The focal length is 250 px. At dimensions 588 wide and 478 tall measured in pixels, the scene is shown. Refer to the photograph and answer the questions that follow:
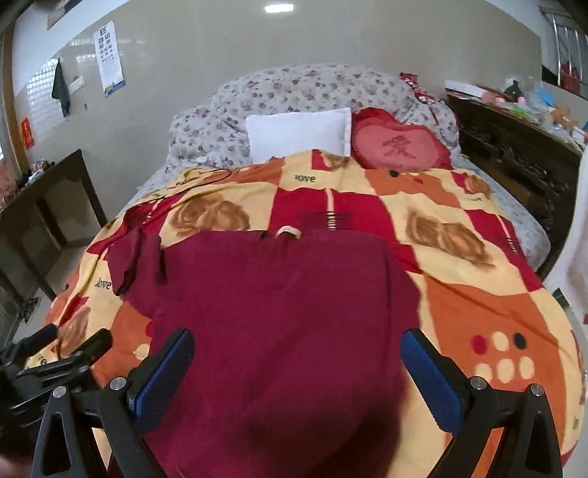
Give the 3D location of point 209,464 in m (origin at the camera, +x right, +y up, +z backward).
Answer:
(-0.094, -0.243, -0.171)

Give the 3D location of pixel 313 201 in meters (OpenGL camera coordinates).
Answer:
(0.045, 0.085, -0.554)

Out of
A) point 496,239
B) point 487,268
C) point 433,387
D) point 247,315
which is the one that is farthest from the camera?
point 496,239

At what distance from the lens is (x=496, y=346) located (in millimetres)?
252

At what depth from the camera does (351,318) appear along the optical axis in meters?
0.277

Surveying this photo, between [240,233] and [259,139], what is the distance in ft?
1.913

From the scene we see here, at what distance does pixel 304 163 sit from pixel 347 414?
1.942 feet

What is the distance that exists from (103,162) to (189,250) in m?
1.552

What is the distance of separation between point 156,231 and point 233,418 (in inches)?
17.24

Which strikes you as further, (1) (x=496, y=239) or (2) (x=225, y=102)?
(2) (x=225, y=102)

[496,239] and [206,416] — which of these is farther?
[496,239]

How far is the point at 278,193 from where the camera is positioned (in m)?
0.580

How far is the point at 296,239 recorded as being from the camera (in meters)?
0.397

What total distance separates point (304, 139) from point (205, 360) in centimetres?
78.4

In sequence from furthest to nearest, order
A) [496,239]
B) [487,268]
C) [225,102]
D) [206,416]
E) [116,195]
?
[116,195] → [225,102] → [496,239] → [487,268] → [206,416]

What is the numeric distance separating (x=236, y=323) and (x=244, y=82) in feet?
3.196

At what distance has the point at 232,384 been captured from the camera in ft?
0.811

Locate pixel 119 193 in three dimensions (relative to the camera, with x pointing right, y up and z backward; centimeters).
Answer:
(-126.0, 35.9, -143.0)

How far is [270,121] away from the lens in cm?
86.9

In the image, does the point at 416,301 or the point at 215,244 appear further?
the point at 215,244

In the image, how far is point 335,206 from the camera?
1.759ft

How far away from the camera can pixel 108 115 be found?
1.073m

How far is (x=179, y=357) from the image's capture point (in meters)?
0.082
